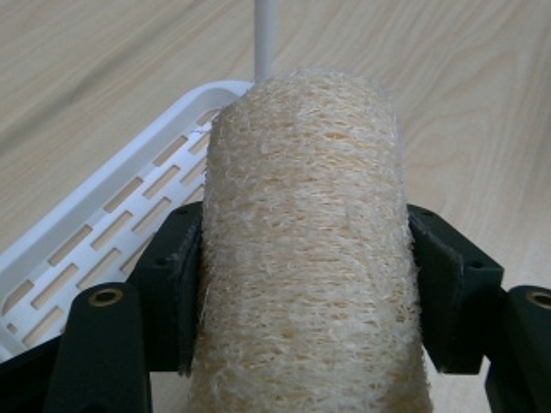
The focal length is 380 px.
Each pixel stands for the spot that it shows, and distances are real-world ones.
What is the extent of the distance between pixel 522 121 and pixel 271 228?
214mm

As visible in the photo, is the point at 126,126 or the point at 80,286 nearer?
the point at 80,286

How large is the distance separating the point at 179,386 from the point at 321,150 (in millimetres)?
115

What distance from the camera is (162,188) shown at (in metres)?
0.177

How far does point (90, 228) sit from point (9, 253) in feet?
0.105

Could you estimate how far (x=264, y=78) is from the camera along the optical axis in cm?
17.0

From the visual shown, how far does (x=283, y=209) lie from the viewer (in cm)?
6.1

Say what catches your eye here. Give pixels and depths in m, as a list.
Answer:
- white slotted tray (95,236): 0.164 m

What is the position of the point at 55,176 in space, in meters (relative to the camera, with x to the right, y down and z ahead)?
(-0.107, -0.015, 0.178)

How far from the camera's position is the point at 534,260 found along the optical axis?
0.571 feet

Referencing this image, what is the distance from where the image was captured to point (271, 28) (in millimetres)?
150

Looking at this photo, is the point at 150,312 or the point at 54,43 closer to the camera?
the point at 150,312

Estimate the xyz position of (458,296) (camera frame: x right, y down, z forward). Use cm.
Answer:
(3.3, 1.6, 6.7)

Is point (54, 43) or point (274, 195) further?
point (54, 43)

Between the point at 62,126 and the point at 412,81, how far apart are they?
19.7 centimetres

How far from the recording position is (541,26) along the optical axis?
254 mm

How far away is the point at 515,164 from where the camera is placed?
0.653ft

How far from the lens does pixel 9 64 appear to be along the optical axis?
0.209 metres
